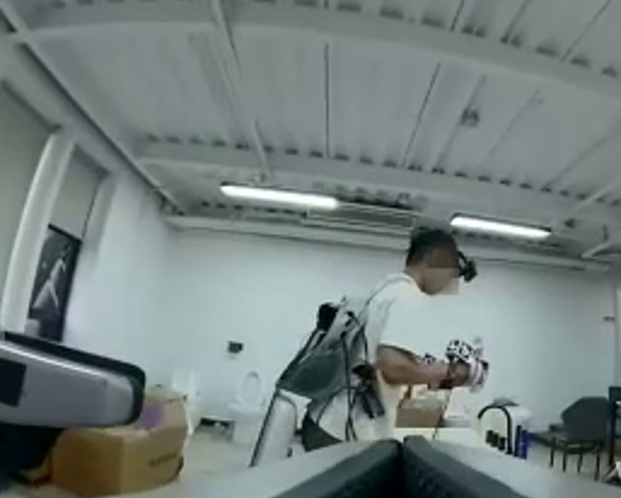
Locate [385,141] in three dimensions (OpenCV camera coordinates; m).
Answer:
(0.691, -1.039, 3.379)

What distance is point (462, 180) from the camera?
12.143 feet

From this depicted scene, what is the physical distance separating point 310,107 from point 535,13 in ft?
6.269

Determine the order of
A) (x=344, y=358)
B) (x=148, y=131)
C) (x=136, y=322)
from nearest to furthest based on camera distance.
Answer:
(x=344, y=358), (x=148, y=131), (x=136, y=322)

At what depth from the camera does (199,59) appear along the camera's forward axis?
2.686m

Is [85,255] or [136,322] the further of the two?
[136,322]

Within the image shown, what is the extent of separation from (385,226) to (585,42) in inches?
126.10

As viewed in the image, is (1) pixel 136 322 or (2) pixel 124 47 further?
(1) pixel 136 322

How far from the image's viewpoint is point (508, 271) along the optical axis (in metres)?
4.986

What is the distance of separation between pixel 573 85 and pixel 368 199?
2938 mm

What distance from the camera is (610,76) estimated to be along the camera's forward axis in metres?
1.873

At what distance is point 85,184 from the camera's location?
397.7cm

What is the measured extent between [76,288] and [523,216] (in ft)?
17.568

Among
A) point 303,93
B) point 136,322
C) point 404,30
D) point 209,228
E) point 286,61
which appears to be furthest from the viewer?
point 209,228

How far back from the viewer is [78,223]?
12.895 ft

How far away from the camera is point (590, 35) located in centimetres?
165.5

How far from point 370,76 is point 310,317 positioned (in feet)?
11.166

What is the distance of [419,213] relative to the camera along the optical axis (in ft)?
14.706

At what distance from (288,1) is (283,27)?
0.665 feet

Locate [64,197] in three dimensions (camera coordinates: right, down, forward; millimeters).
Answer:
(-2626, -542, 3693)

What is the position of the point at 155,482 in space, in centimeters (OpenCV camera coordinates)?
(-126.1, 175.1, 253.8)

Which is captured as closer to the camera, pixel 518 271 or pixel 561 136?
pixel 561 136

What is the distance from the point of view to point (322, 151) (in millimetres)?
3773
